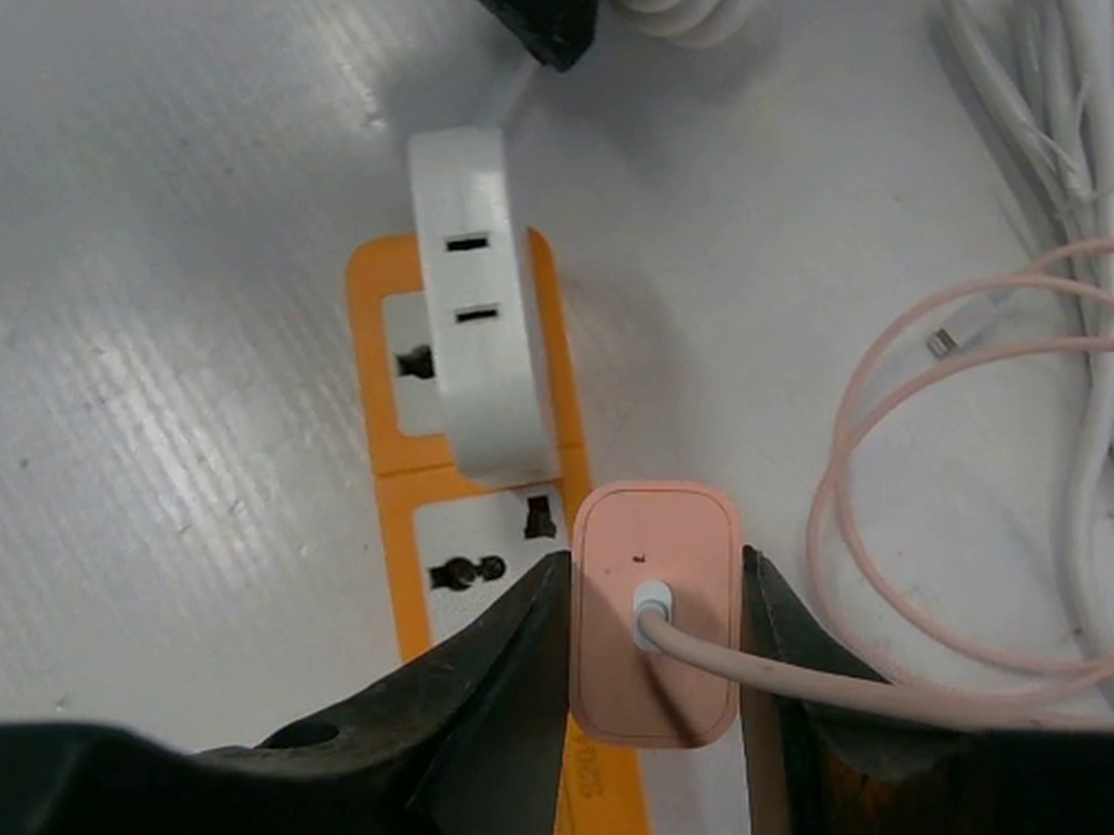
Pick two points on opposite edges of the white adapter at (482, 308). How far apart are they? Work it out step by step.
True span ≈ 6.7 cm
Edge pixels: (460, 130), (505, 486)
Apparent span = √((505 - 460)² + (486 - 130)²) = 359 px
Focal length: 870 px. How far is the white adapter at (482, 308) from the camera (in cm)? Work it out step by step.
Depth = focal length · true span / apparent span = 870 · 6.7 / 359 = 16.2 cm
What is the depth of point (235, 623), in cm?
21.8
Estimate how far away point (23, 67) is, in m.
0.222
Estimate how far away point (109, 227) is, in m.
0.222
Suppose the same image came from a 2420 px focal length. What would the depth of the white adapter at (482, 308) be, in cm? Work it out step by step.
Depth = focal length · true span / apparent span = 2420 · 6.7 / 359 = 45.2 cm
